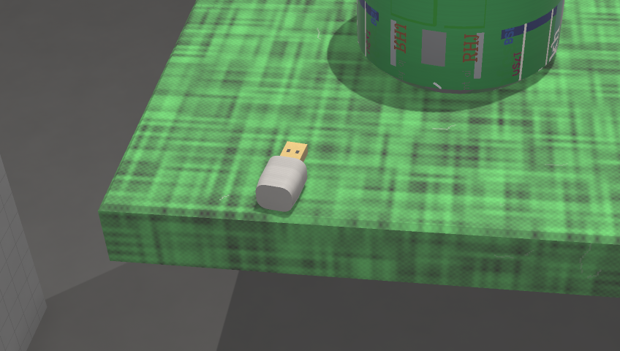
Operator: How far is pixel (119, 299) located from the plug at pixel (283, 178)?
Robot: 35.6 inches
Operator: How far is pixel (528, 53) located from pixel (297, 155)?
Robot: 4.2 inches
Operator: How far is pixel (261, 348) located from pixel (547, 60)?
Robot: 31.1 inches
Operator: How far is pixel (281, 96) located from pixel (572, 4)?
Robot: 6.0 inches
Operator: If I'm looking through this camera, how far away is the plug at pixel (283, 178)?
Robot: 14.1 inches
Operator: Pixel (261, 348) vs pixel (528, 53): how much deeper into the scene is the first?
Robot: 29.4 inches
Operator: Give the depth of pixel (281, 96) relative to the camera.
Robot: 16.6 inches
